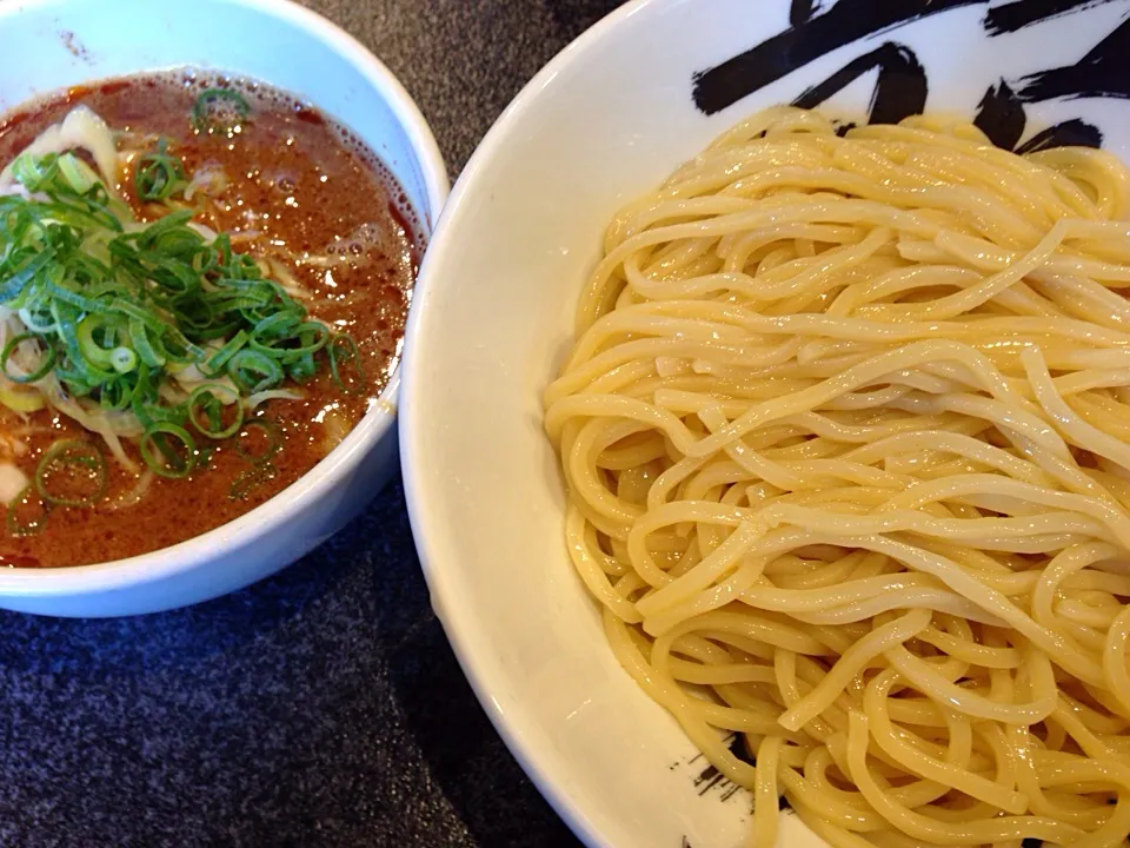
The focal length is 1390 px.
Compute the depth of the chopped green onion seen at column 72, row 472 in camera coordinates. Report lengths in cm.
29.4 cm from the camera.
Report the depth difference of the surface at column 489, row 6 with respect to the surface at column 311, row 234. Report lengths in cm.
by 6.4 cm
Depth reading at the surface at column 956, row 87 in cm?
Roughly 30.5 cm from the viewpoint.
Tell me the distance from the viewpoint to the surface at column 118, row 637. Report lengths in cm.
Estimated at 30.4 cm.
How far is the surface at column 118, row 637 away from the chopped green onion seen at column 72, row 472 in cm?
roughly 3.8 cm
